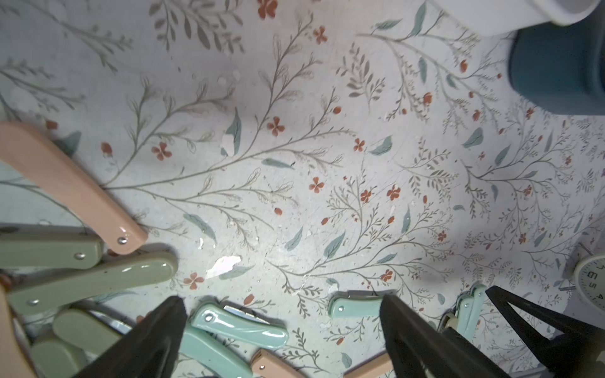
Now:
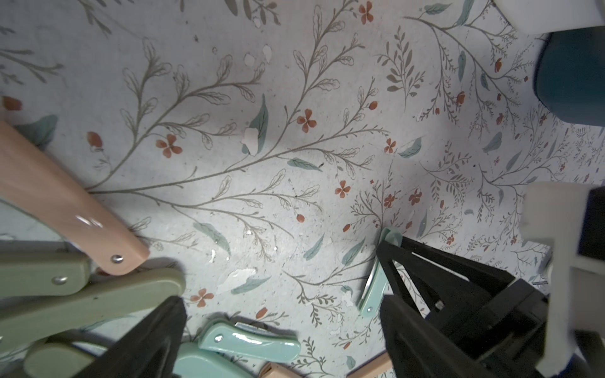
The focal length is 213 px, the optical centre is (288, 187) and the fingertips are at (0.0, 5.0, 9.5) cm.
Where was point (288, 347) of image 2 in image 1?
[278, 335]
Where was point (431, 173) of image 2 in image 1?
[407, 169]
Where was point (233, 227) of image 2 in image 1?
[217, 218]
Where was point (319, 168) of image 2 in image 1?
[292, 167]
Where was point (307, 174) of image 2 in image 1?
[280, 171]
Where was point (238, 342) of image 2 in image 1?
[228, 325]
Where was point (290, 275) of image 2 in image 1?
[273, 265]
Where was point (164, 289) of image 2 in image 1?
[160, 268]
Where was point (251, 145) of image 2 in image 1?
[228, 148]
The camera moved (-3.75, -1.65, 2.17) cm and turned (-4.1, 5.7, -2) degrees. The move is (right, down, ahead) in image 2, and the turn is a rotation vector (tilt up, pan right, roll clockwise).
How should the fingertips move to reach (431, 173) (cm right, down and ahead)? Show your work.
In image 1: (407, 169)
Lens distortion: small
Without the rotation = (407, 169) rotated by (4.1, -5.7, 2) degrees = (382, 158)
Parallax in x = 382 − 431 = -49 px
Pixels from centre = 382 − 288 = 94 px
Depth = (focal length × move right − pixels from centre × move ahead) / parallax = (213 × (-3.75) − 94 × 2.17) / (-49) = (-798.75 − 203.98) / (-49) = -1002.73 / (-49) = 20.5 cm
Right of the camera = (x − centre x) × depth / focal length = (431 − 288) × 20.5 / 213 = 13.8 cm
Down from the camera = (y − centre y) × depth / focal length = (173 − 187) × 20.5 / 213 = -1.3 cm
Offset = (right, down, depth) − fingertips = (13.8, -1.3, 20.5) − (0.0, 5.0, 9.5) = (13.8, -6.3, 11.0) cm
Between the fingers? no
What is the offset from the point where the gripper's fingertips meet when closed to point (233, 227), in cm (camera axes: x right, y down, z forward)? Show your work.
In image 1: (217, 218)
Lens distortion: small
Without the rotation = (217, 218) rotated by (4.1, -5.7, 2) degrees = (192, 201)
Parallax in x = 192 − 233 = -41 px
Pixels from centre = 192 − 288 = -96 px
Depth = (focal length × move right − pixels from centre × move ahead) / parallax = (213 × (-3.75) − (-96) × 2.17) / (-41) = (-798.75 − (-208.32)) / (-41) = -590.43 / (-41) = 14.4 cm
Right of the camera ≈ -3.7 cm
Down from the camera ≈ 2.5 cm
Offset = (right, down, depth) − fingertips = (-3.7, 2.5, 14.4) − (0.0, 5.0, 9.5) = (-3.7, -2.5, 4.9) cm
Between the fingers? no
